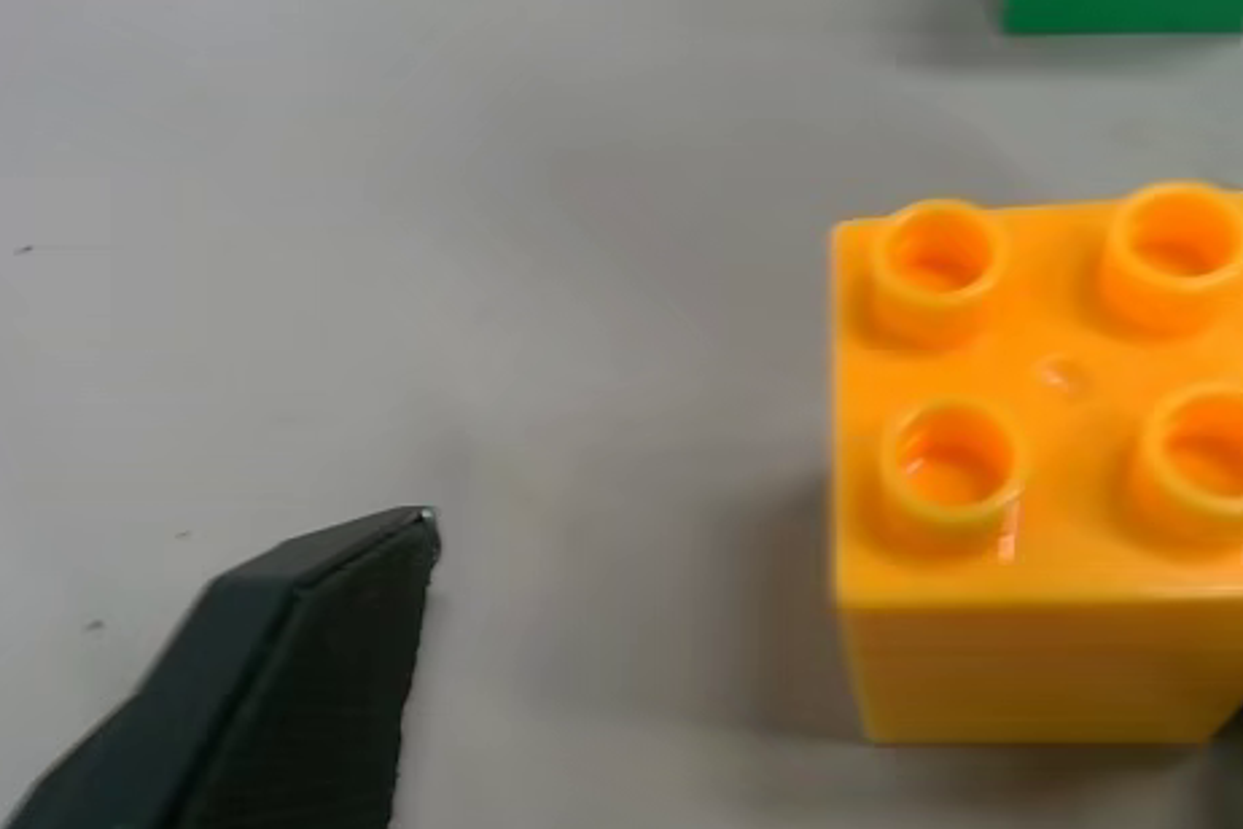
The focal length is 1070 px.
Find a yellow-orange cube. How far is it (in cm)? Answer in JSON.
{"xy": [1090, 534], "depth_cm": 7.1}
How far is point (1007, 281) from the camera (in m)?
0.081
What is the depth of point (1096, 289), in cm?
8.0
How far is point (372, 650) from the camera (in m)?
0.084
